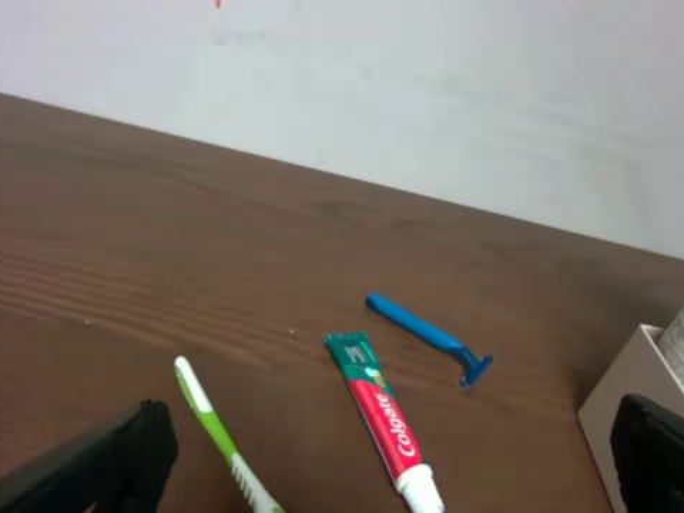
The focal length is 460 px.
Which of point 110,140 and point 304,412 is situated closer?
point 304,412

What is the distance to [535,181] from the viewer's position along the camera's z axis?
584 mm

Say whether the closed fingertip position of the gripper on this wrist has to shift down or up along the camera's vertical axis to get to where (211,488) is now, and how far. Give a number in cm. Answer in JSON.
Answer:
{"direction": "down", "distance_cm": 8.6}

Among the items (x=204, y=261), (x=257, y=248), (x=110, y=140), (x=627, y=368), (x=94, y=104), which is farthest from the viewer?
(x=94, y=104)

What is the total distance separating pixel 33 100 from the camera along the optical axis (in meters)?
0.614

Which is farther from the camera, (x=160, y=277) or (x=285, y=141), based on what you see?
(x=285, y=141)

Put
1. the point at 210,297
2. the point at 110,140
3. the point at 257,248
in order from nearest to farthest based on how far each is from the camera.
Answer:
the point at 210,297 < the point at 257,248 < the point at 110,140

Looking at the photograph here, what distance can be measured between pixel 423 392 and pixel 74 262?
282 mm

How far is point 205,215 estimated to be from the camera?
1.531 feet

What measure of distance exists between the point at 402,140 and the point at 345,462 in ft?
1.361

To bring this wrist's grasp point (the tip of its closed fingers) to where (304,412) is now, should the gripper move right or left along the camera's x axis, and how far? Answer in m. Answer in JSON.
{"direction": "left", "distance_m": 0.031}

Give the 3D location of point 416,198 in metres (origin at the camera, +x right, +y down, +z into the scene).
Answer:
(0.099, -0.076, 0.603)

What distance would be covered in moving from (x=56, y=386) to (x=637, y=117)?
624mm

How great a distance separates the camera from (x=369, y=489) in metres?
0.258

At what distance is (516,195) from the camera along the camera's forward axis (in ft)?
1.965

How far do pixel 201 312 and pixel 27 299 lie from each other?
0.368ft

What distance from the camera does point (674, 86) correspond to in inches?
19.75

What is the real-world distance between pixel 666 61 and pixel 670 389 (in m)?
0.427

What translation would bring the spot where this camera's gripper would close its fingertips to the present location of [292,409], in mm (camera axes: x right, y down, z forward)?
(-38, 62, 199)

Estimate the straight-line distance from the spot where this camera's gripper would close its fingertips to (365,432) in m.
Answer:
0.210

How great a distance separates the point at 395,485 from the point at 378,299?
0.524 feet

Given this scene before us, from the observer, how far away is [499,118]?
548 mm

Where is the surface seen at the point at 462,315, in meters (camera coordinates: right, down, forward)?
(0.110, 0.054, 0.413)

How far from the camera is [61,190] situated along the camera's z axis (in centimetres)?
45.4

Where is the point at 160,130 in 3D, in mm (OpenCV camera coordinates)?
(-231, -162, 614)

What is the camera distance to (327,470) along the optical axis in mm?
263

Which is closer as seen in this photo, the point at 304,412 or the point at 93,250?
the point at 304,412
